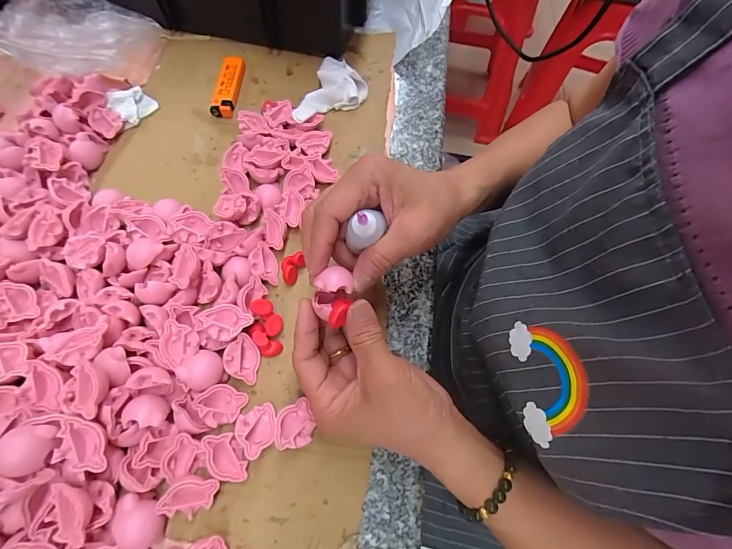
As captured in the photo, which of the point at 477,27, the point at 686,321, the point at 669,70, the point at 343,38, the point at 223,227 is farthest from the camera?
the point at 477,27

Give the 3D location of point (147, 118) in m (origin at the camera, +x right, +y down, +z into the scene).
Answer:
(-0.233, -0.167, 0.402)

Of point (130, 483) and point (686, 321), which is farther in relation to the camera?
point (130, 483)

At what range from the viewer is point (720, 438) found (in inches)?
5.76

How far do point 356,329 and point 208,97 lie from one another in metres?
0.341

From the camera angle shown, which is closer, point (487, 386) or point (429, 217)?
point (429, 217)

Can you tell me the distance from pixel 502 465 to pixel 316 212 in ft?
0.661

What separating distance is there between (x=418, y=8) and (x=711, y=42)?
1.206 feet

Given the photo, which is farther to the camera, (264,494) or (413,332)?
(413,332)

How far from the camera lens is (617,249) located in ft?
0.631

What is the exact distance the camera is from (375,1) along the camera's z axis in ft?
1.633

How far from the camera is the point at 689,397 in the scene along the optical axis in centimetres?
15.4

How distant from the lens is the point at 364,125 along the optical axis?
416 mm

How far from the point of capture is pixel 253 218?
0.343m

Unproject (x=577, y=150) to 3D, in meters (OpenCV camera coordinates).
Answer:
(0.132, -0.077, 0.235)

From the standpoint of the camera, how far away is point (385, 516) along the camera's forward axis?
0.260 metres

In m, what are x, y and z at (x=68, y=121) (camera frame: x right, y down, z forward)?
(-0.280, -0.144, 0.355)

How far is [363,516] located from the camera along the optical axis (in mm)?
258

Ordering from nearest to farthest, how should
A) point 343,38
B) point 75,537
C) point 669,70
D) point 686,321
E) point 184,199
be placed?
point 686,321, point 669,70, point 75,537, point 184,199, point 343,38

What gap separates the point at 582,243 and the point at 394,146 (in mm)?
245

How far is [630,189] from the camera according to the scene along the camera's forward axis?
193 mm

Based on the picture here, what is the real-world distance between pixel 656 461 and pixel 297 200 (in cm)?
30.5

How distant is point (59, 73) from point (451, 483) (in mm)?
510
